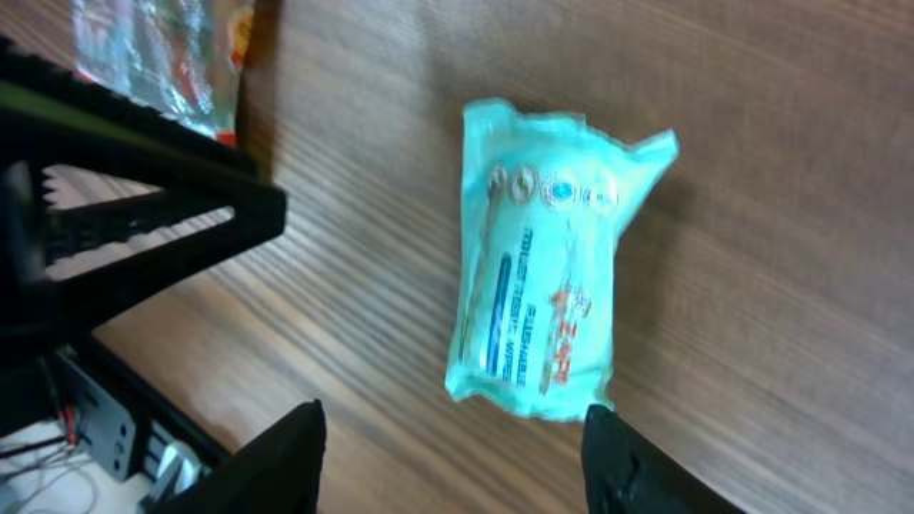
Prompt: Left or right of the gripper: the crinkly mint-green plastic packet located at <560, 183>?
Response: right

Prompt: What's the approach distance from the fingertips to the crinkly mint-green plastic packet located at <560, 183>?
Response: around 88 millimeters

